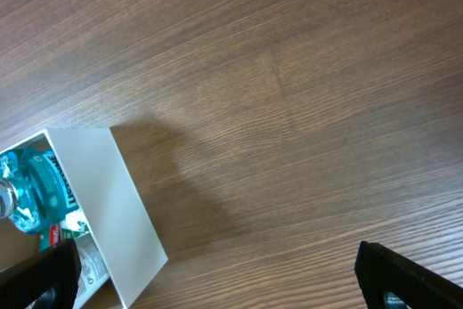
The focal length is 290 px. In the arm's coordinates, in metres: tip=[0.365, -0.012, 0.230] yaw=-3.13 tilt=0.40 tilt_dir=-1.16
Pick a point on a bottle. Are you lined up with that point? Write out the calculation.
Bottle: at (25, 193)
Going straight down, the gripper lands at: (260, 164)
Gap right in the picture ≈ -0.184 m
Gap up in the picture ≈ -0.014 m
Picture right, in the arm's axes = (cos(yaw), sin(yaw)) = (cos(-3.13), sin(-3.13)) = (-1.000, -0.012)
Picture up, in the arm's axes = (-sin(yaw), cos(yaw)) = (0.012, -1.000)
Move = gap right · picture right + gap up · picture up = -0.184 · (-1.000, -0.012) + (-0.014) · (0.012, -1.000) = (0.184, 0.016) m
New position = tip + move = (0.365, -0.012) + (0.184, 0.016) = (0.549, 0.004) m
Distance to move = √(0.184² + 0.016²) = 0.185 m
Lined up (within 0.02 m)? 0.185 ≥ 0.02, so no
